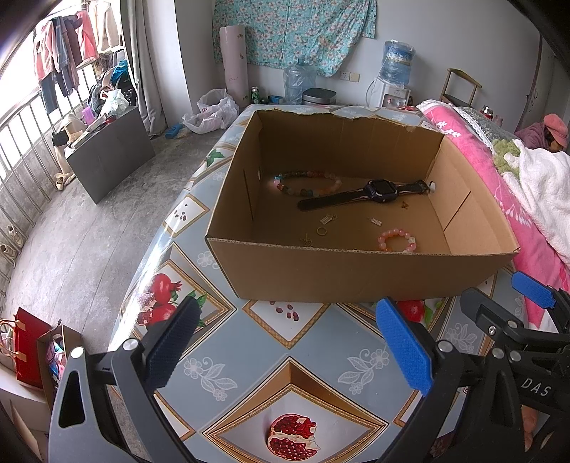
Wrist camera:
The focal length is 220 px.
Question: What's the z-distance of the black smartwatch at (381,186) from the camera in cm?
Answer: 31.1cm.

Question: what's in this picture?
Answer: An open cardboard box holding a black watch, beaded bracelets and a few small bits of jewelry sits on a table with a pomegranate-print cover, with black gripper parts in the foreground and a cluttered room behind.

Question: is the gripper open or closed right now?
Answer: It's open.

